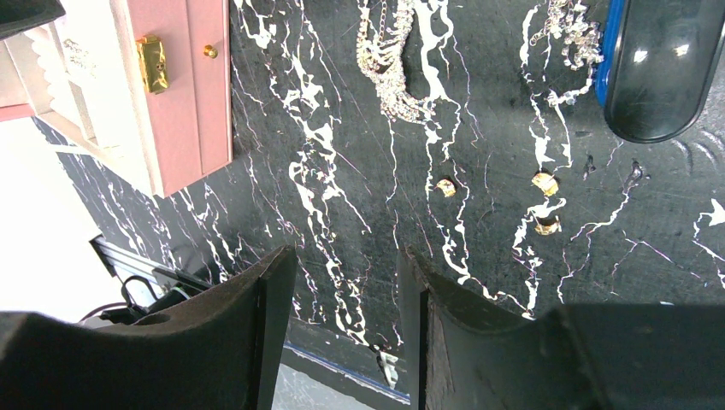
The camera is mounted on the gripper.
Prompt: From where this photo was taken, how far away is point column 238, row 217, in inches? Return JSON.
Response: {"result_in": 16.3}

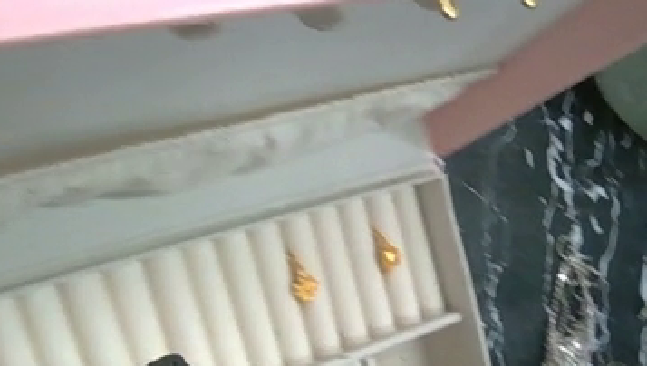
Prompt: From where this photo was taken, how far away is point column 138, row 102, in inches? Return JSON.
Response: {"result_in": 7.9}

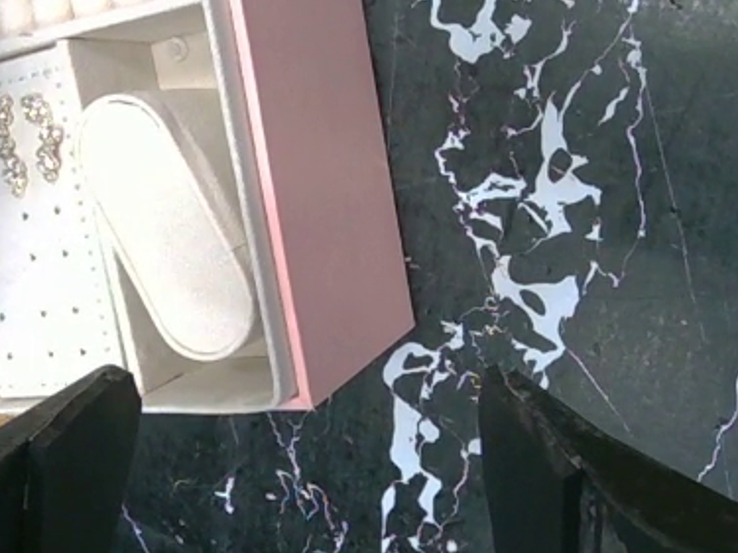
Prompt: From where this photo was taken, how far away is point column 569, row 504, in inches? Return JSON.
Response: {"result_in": 3.6}

